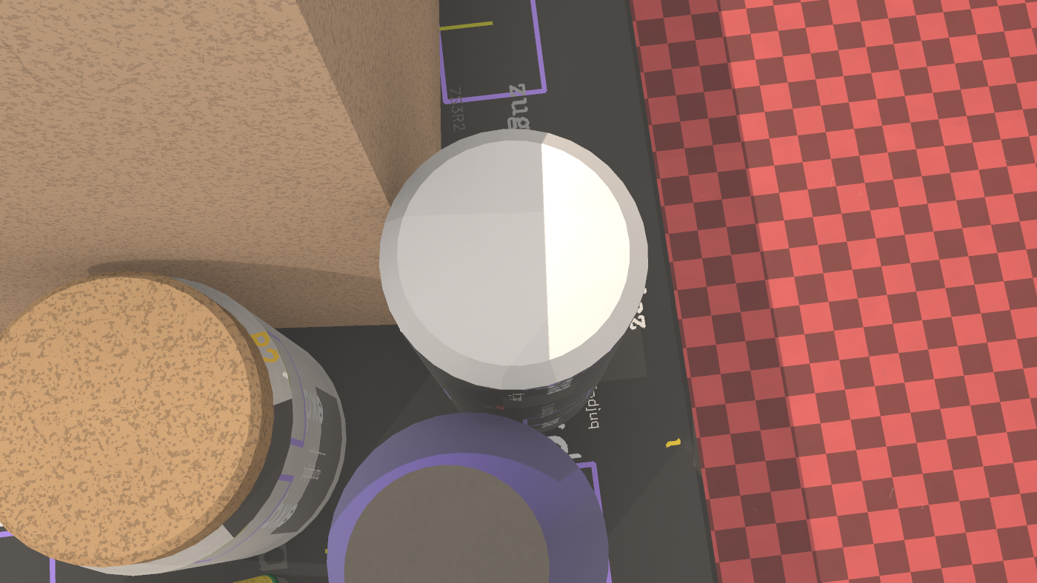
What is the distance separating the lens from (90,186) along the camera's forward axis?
185mm

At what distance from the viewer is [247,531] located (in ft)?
0.801

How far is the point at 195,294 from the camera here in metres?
0.231

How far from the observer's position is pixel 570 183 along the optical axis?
7.78 inches

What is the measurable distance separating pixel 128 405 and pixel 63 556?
0.035 m

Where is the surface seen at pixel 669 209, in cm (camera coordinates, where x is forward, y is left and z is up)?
(120.6, -18.1, 9.8)

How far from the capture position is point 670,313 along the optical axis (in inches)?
12.93

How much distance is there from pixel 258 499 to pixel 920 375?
3.485 feet

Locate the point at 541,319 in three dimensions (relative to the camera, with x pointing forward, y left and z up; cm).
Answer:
(19.2, -0.4, -0.5)

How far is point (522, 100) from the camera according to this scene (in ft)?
1.130

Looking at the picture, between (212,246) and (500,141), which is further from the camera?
(212,246)

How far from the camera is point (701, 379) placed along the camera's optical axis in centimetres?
116.3

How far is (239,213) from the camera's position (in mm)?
204

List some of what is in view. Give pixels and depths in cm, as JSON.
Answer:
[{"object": "can", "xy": [515, 272], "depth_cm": 19.4}]

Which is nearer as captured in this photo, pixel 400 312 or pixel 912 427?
pixel 400 312

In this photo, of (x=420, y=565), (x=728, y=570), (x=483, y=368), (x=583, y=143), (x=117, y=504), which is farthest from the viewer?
(x=728, y=570)

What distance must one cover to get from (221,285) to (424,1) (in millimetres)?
101

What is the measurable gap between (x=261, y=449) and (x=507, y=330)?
0.074m
